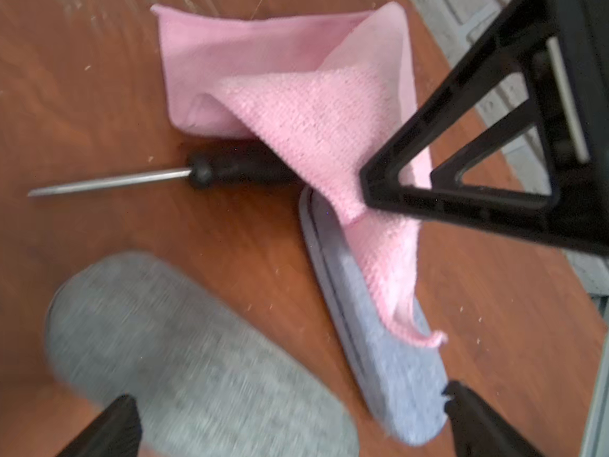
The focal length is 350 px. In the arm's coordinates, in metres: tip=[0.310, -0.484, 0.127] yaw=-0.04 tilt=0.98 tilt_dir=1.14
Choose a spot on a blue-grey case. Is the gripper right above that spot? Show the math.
Blue-grey case: pixel (381, 359)
Where the gripper would land: (216, 381)
Error right in the picture ≈ 0.101 m
Error up in the picture ≈ 0.008 m
Picture right, in the arm's axes = (cos(yaw), sin(yaw)) = (cos(-0.04), sin(-0.04)) = (0.999, -0.040)
Picture up, in the arm's axes = (-sin(yaw), cos(yaw)) = (0.040, 0.999)
Move = error right × picture right + error up × picture up = 0.101 × (0.999, -0.040) + 0.008 × (0.040, 0.999) = (0.101, 0.004) m
Goal = tip + move = (0.310, -0.484) + (0.101, 0.004) = (0.411, -0.480) m
Distance to move = √(0.101² + 0.004²) = 0.101 m
Lined up (within 0.02 m)? 0.101 ≥ 0.02, so no
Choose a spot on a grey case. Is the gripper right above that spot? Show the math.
Grey case: pixel (194, 369)
Where the gripper would land: (216, 381)
Error right in the picture ≈ -0.009 m
Error up in the picture ≈ 0.005 m
Picture right, in the arm's axes = (cos(yaw), sin(yaw)) = (cos(-0.04), sin(-0.04)) = (0.999, -0.040)
Picture up, in the arm's axes = (-sin(yaw), cos(yaw)) = (0.040, 0.999)
Move = error right × picture right + error up × picture up = -0.009 × (0.999, -0.040) + 0.005 × (0.040, 0.999) = (-0.009, 0.005) m
Goal = tip + move = (0.310, -0.484) + (-0.009, 0.005) = (0.301, -0.479) m
Distance to move = √((-0.009)² + 0.005²) = 0.010 m
Lined up (within 0.02 m)? 0.010 < 0.02, so yes
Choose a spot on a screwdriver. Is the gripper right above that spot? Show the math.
Screwdriver: pixel (128, 180)
Where the gripper would land: (216, 381)
Error right in the picture ≈ -0.049 m
Error up in the picture ≈ 0.091 m
Picture right, in the arm's axes = (cos(yaw), sin(yaw)) = (cos(-0.04), sin(-0.04)) = (0.999, -0.040)
Picture up, in the arm's axes = (-sin(yaw), cos(yaw)) = (0.040, 0.999)
Move = error right × picture right + error up × picture up = -0.049 × (0.999, -0.040) + 0.091 × (0.040, 0.999) = (-0.045, 0.093) m
Goal = tip + move = (0.310, -0.484) + (-0.045, 0.093) = (0.265, -0.391) m
Distance to move = √((-0.045)² + 0.093²) = 0.103 m
Lined up (within 0.02 m)? 0.103 ≥ 0.02, so no
